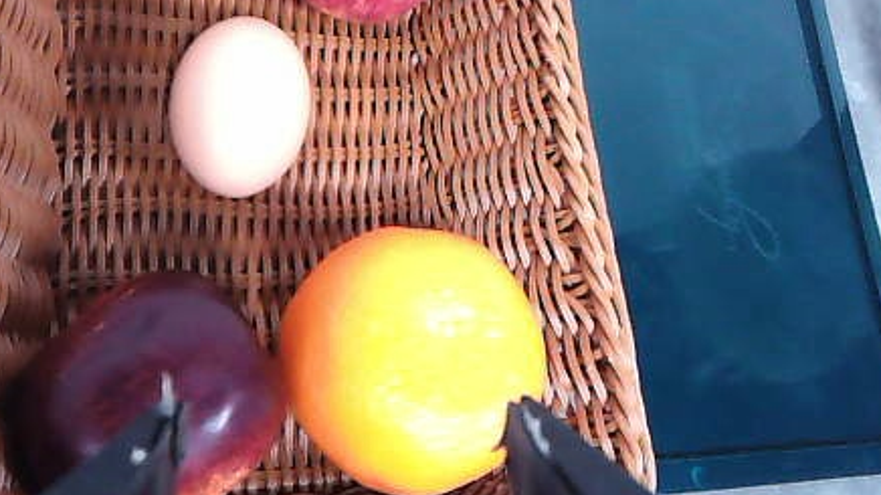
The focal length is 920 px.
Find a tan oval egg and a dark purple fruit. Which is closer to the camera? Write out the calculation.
Tan oval egg: pixel (241, 85), depth ≈ 27.3 cm
Dark purple fruit: pixel (164, 324), depth ≈ 22.4 cm
Comparison: 22.4 < 27.3
Answer: dark purple fruit
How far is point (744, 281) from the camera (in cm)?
38.0
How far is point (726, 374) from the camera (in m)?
0.362
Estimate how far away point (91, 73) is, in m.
0.298
